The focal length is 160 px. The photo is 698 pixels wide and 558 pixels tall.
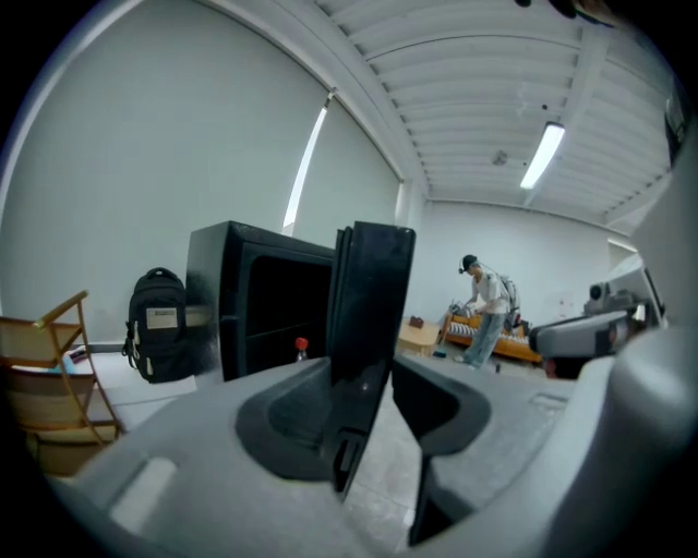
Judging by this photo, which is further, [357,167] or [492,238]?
[492,238]

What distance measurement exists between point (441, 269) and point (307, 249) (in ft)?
10.726

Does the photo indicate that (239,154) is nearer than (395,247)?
No

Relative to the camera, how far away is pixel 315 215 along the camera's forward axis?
1.216 metres

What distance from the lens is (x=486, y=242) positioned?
8.431 feet

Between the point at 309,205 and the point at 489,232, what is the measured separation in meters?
3.225

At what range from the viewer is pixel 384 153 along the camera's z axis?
1.754 metres

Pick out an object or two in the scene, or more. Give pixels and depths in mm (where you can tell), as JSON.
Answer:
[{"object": "red-capped bottle", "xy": [301, 350], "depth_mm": 361}, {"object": "person", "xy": [486, 310]}]

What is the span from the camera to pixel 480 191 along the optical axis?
7.902ft

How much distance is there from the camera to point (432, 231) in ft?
9.967

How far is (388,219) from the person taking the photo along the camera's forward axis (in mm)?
2242

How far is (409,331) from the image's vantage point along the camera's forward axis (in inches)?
62.74

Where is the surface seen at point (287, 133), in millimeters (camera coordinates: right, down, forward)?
(-447, -980, 856)

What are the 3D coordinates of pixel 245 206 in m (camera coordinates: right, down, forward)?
(-0.613, -0.408, 0.799)

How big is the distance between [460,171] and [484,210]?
3.324 ft

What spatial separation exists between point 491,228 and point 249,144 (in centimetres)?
369.3

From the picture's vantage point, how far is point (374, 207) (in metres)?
1.882

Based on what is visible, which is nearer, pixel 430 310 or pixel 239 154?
pixel 239 154
